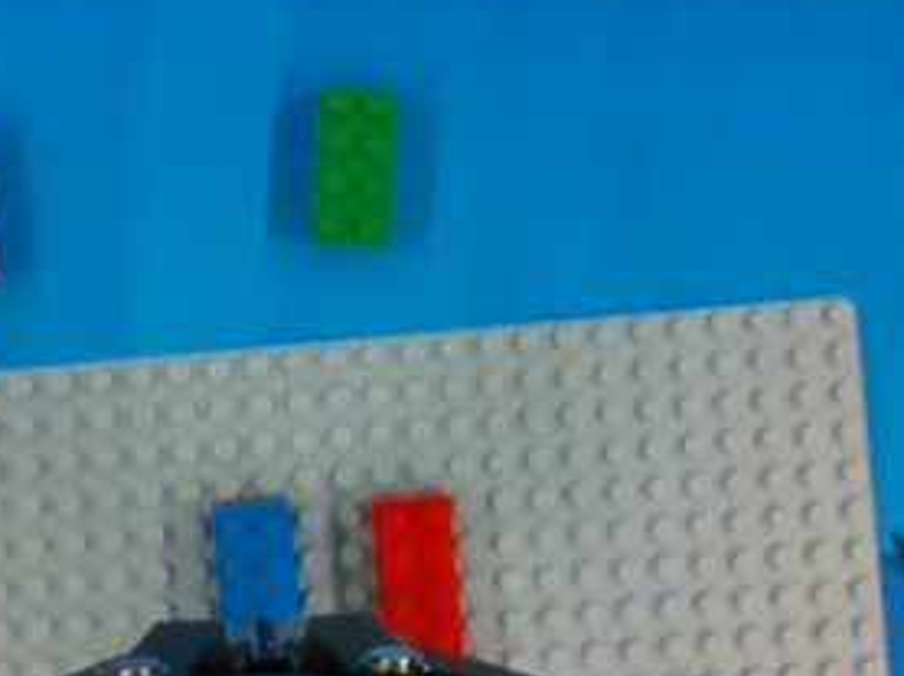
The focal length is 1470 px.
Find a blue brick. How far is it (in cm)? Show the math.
Position in the image: (249, 524)
Endpoints: (215, 565), (296, 558)
Apparent size = sqrt((296 - 215)^2 + (565 - 558)^2) = 81 px
Real size ≈ 1.6 cm
Depth = focal length * real size / apparent size = 1470 * 1.6 / 81 = 29.0 cm
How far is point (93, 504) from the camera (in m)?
0.290
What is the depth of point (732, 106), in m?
0.298
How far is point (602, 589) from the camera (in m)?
0.293
